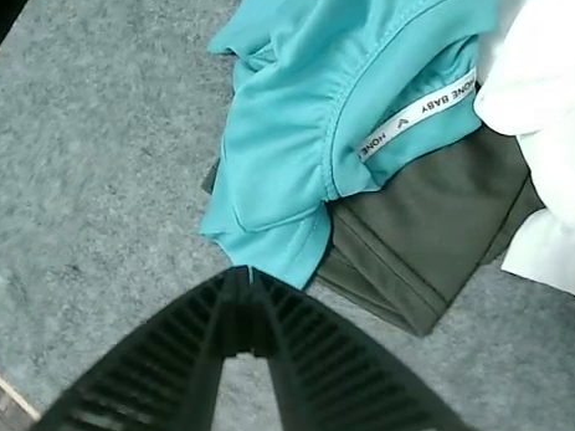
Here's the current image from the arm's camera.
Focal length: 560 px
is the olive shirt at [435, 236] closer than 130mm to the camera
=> no
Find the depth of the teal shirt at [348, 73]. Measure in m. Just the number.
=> 0.251
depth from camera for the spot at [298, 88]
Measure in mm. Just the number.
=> 262
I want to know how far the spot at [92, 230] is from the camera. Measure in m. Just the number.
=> 0.346
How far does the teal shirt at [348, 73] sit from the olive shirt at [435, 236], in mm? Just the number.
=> 86
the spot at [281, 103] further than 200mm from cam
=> yes
